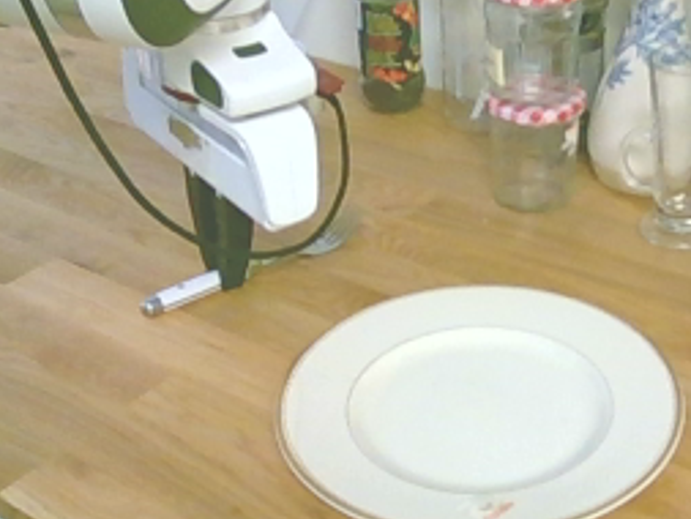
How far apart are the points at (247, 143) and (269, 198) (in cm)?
3.7
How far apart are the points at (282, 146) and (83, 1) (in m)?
0.15
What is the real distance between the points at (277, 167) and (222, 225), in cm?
11.2
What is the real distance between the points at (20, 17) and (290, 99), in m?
0.16
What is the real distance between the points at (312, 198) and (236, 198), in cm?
5.5
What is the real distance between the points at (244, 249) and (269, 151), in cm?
13.9
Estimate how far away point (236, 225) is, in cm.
76.7
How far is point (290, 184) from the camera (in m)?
0.69
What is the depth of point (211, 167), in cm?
72.6
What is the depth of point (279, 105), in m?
0.66
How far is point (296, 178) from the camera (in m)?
0.69
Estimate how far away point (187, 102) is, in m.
0.70
